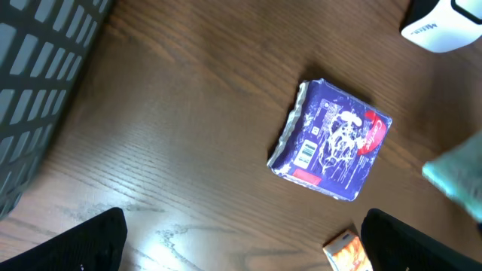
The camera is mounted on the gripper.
distance left right from fingers to the purple foil packet?
A: left: 0.101 m
B: right: 0.101 m
B
What is the distance that the fingertips are from the barcode at pixel (305, 155)?
A: 0.216 m
B: 0.022 m
C: 0.047 m
D: 0.101 m
A
With 0.5 m more along my pointing direction, would I still be short of the purple foil packet?
A: No
B: Yes
A
